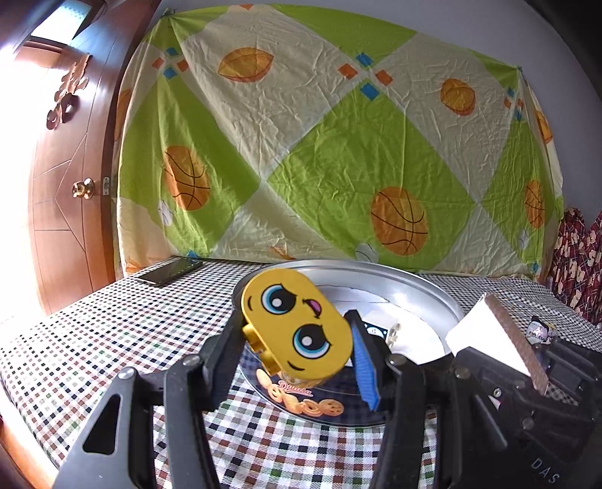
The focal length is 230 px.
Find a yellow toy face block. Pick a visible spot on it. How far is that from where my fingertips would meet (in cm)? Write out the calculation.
Where the fingertips would meet: pixel (294, 317), depth ≈ 13.1 cm
Yellow toy face block: pixel (297, 333), depth ≈ 10.0 cm
Forward = object depth - fingertip depth = 10.0 - 13.1 = -3.1 cm
Right of the fingertips ≈ 0.2 cm
Down from the fingertips ≈ 0.0 cm
Total distance = sqrt(forward^2 + right^2 + down^2) = sqrt((-3.1)^2 + 0.2^2 + 0.0^2) = 3.1 cm
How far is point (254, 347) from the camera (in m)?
0.101
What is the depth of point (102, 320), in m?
0.239
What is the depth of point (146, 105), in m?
0.434
